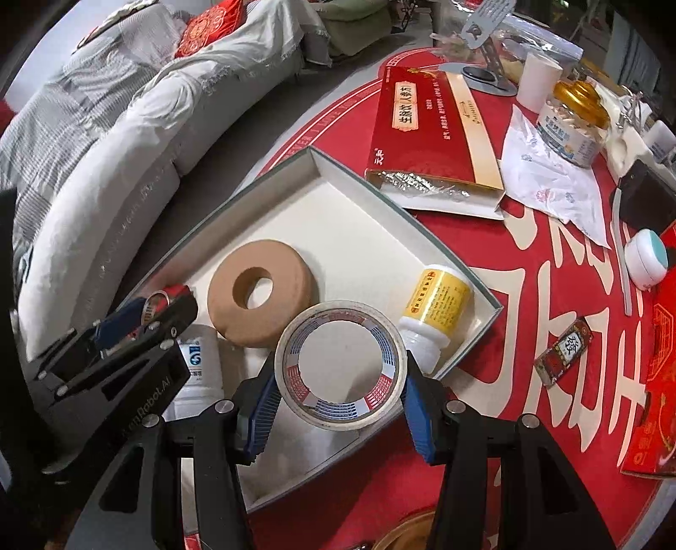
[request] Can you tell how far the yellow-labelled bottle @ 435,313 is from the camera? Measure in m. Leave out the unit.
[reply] 0.140
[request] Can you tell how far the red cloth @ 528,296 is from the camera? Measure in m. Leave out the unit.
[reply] 0.169
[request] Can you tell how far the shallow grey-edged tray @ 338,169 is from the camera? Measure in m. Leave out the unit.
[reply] 0.201
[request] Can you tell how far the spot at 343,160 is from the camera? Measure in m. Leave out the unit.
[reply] 0.247
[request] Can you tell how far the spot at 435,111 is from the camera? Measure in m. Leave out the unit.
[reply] 0.230
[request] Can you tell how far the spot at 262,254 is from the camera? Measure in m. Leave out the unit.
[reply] 0.191
